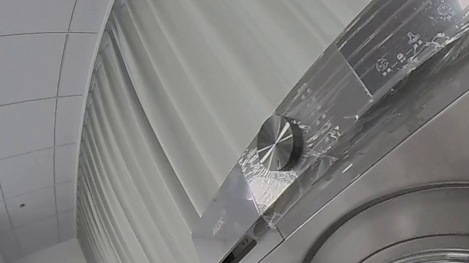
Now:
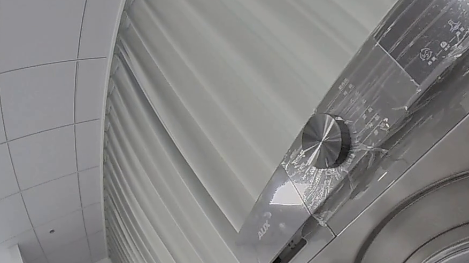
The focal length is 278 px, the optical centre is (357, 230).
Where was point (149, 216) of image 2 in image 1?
[120, 200]
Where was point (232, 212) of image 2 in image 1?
[201, 204]
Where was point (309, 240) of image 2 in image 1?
[259, 241]
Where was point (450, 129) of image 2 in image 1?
[399, 143]
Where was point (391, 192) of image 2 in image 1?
[339, 200]
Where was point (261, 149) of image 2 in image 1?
[234, 142]
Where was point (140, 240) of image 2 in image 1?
[109, 223]
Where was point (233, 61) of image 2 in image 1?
[219, 52]
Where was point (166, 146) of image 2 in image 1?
[143, 130]
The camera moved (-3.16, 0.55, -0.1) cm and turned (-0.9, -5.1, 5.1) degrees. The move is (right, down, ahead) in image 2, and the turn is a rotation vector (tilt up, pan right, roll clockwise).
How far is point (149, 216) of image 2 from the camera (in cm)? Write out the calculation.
Same point in image 1: (120, 200)
Lens distortion: too large to triangulate
Depth ≈ 186.0 cm
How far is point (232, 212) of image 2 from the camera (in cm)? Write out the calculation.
Same point in image 1: (201, 204)
Lens distortion: too large to triangulate
Depth ≈ 124.6 cm
